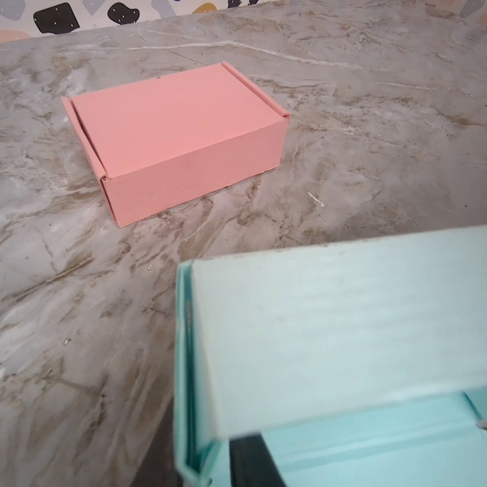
The side-to-side move that centers the gripper on the lid near (150, 120) is 0.039 m to the left.
Pointing the fingers straight at the pink box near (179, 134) calls for a shift of 0.016 m to the left and 0.072 m up.
In the eye-in-hand camera, the up/down gap between the gripper's aim and the lid near (150, 120) is 0.080 m up.
The approach depth from the fingertips to the pink box is about 0.154 m.
Measured along the approach axis, the fingertips are short of the lid near (150, 120) by 0.167 m.
